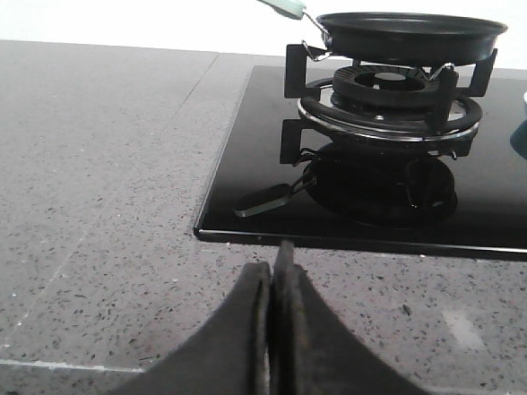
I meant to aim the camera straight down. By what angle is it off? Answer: approximately 61°
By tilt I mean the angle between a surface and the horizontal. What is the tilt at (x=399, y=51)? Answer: approximately 73°
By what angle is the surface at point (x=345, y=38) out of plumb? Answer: approximately 16°
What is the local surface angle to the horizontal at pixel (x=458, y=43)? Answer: approximately 82°
